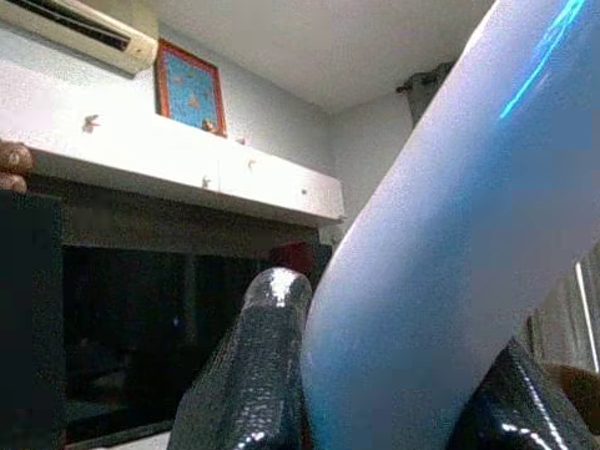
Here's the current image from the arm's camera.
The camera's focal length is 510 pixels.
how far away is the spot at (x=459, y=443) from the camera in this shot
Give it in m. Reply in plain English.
Its depth is about 0.061 metres.
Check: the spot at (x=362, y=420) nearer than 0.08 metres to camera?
Yep
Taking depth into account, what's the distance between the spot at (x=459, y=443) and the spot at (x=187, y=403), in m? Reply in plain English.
Roughly 0.034 metres.
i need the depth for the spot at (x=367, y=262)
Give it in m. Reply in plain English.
It's about 0.061 metres away.
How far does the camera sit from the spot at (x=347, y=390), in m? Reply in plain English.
About 0.060 metres.
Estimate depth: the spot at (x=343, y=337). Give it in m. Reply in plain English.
The spot at (x=343, y=337) sits about 0.061 metres away.
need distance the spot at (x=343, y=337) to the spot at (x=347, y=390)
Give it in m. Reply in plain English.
Close to 0.006 metres.
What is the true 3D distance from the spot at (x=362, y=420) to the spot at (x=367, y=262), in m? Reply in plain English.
I'd say 0.019 metres.
